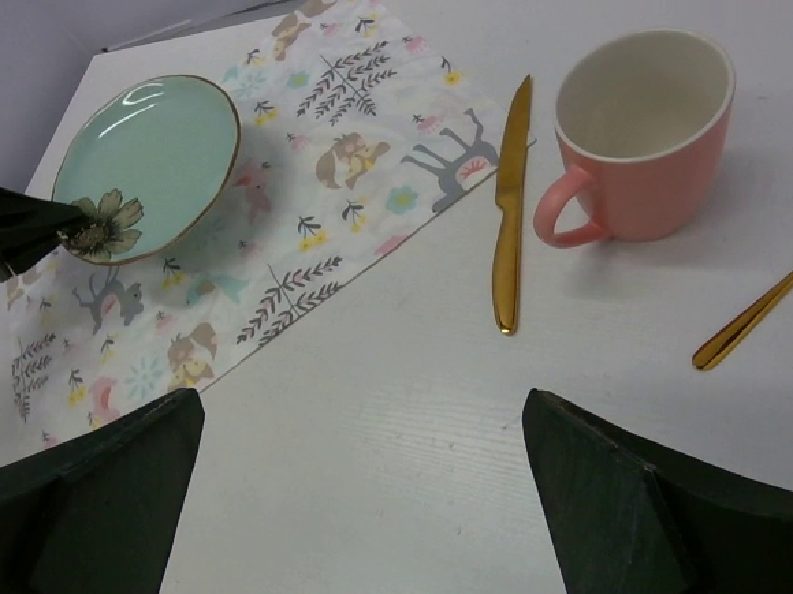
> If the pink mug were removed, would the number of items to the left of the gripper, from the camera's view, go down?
No
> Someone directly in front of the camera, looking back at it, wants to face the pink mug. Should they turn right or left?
Left
